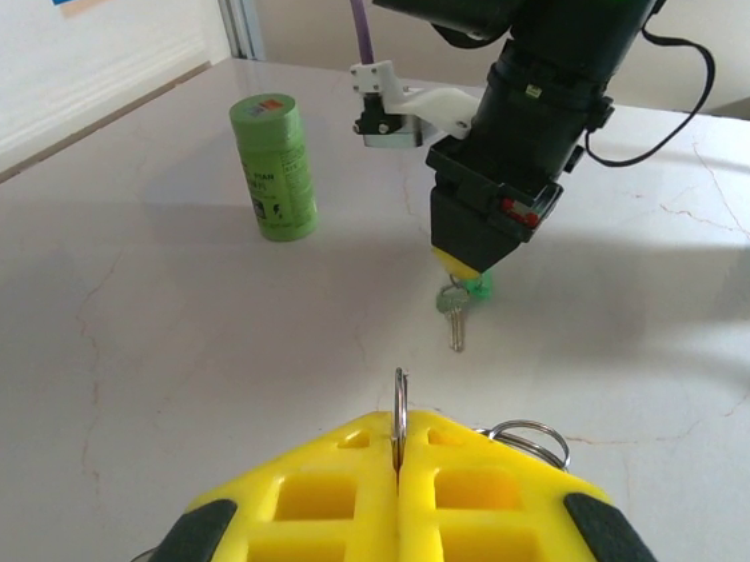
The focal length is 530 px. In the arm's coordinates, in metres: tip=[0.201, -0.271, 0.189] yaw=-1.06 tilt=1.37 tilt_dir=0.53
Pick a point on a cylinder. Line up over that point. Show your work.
Cylinder: pixel (274, 167)
Spot straight below the gripper: below the picture
Error right in the picture ≈ -0.098 m
Error up in the picture ≈ 0.286 m
Picture right, in the arm's axes = (cos(yaw), sin(yaw)) = (cos(-1.06), sin(-1.06)) = (0.489, -0.872)
Picture up, in the arm's axes = (-sin(yaw), cos(yaw)) = (0.872, 0.489)
Move = error right × picture right + error up × picture up = -0.098 × (0.489, -0.872) + 0.286 × (0.872, 0.489) = (0.201, 0.225) m
Target = tip + move = (0.201, -0.271) + (0.201, 0.225) = (0.402, -0.046) m
Length of the move = √(0.201² + 0.225²) = 0.302 m
Lined up before moving (within 0.02 m)? 0.302 ≥ 0.02, so no
